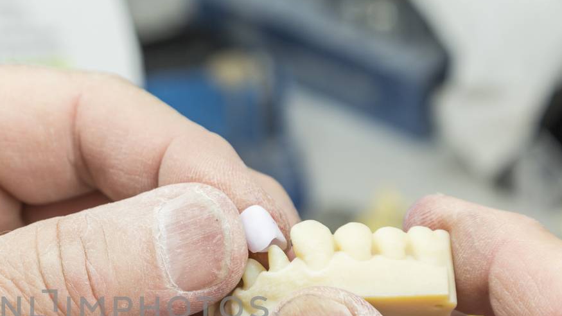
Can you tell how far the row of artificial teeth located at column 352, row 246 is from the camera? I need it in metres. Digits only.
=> 0.225
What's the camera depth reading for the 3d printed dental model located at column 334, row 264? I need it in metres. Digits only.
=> 0.223
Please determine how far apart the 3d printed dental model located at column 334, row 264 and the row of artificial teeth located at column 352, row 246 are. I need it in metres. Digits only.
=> 0.006
